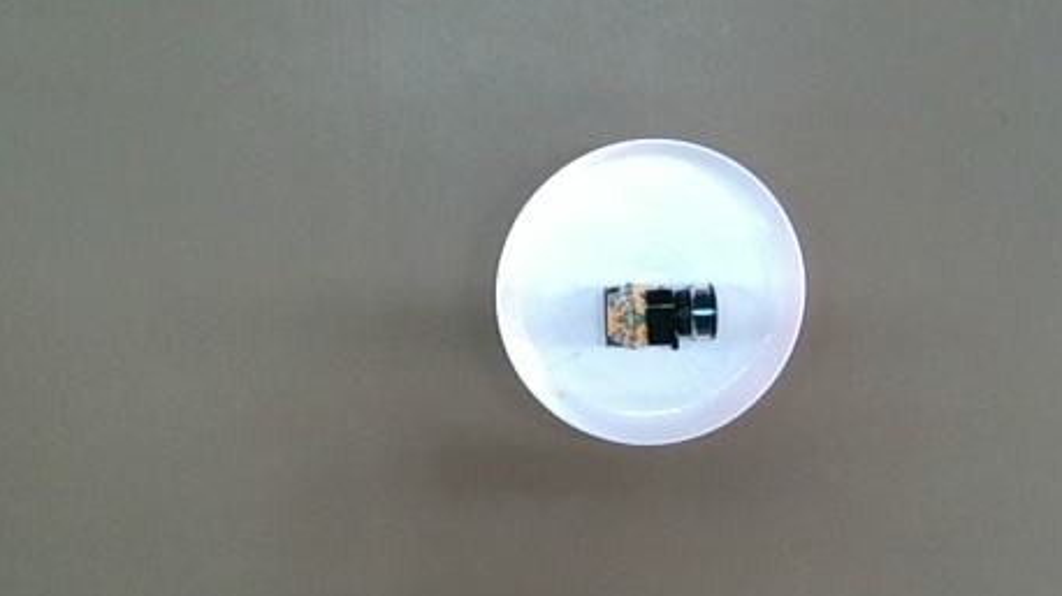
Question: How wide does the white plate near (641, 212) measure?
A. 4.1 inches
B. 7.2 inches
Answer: B

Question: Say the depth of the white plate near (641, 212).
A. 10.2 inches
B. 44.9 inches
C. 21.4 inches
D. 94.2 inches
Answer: C

